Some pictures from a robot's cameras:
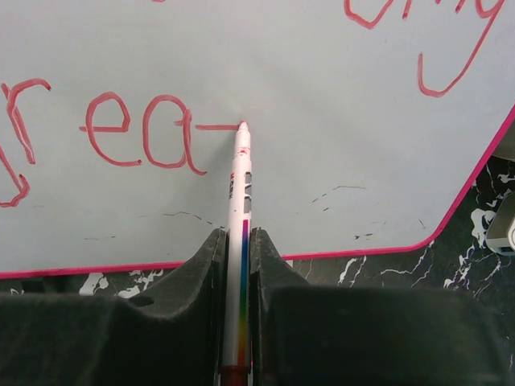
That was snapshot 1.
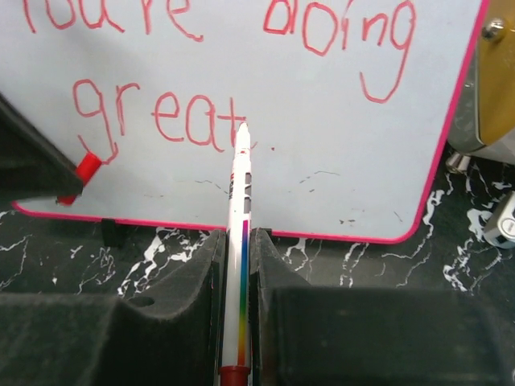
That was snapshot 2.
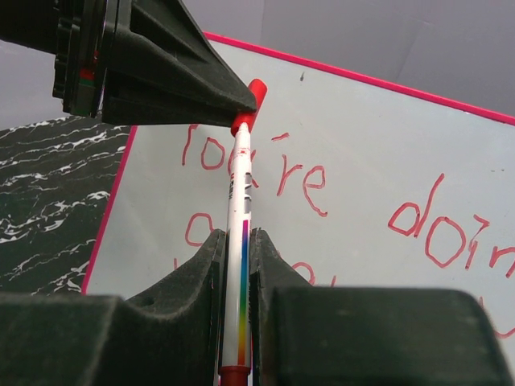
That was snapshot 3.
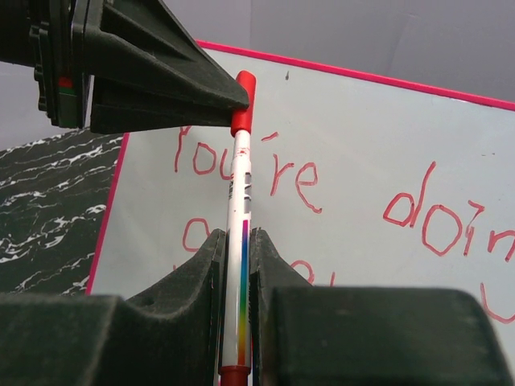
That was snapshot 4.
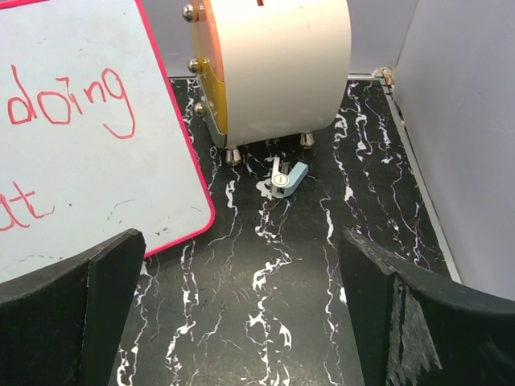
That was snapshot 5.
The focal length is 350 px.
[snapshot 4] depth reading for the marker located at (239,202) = 14.9 cm
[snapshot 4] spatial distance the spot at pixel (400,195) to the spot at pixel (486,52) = 38.8 cm
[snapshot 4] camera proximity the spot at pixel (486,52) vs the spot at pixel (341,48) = the spot at pixel (486,52)
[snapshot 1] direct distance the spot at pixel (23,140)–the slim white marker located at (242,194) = 12.3 cm
